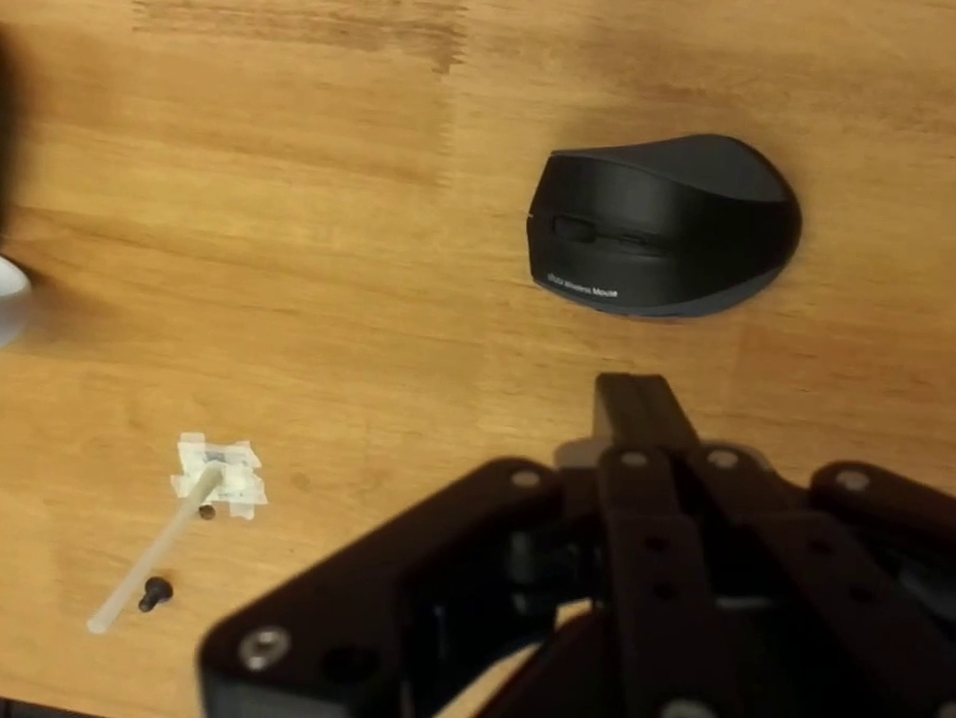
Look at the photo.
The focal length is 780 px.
- I'd like to know the width of the mouse at (664, 222). [cm] Just the number.
= 6.6
- What is the real-world size of the mouse at (664, 222) at its longest (cm)? Just the number.
= 10.2
